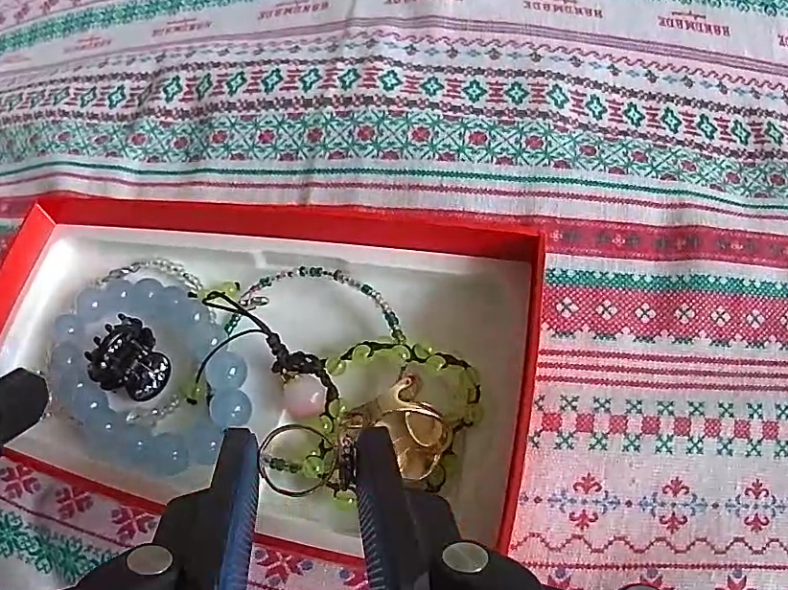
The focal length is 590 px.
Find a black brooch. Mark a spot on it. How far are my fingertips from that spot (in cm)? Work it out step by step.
Where the fingertips would meet: at (315, 459), depth ≈ 12.9 cm
Black brooch: at (127, 361), depth ≈ 17.1 cm
Forward = object depth − fingertip depth = 17.1 − 12.9 = 4.2 cm
Right of the fingertips ≈ -5.6 cm
Down from the fingertips ≈ -1.7 cm
Total distance = √(forward² + right² + down²) = √(4.2² + (-5.6)² + (-1.7)²) = 7.2 cm
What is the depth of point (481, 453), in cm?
14.3
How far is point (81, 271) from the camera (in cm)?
20.6
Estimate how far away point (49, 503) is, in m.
0.206
